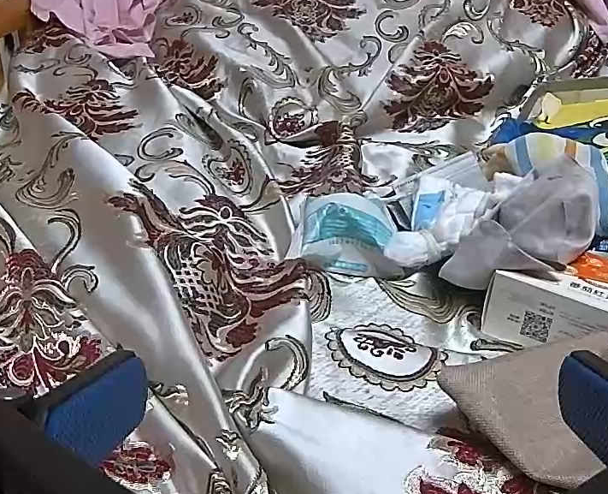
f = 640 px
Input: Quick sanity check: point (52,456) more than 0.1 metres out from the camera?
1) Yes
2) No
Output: 2
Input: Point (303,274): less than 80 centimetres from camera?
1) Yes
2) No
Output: 1
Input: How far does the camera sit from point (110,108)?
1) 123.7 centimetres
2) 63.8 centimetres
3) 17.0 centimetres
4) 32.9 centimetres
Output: 2
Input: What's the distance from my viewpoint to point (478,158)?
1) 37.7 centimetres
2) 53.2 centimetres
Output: 2
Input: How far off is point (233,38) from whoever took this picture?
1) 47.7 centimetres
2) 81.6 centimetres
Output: 2
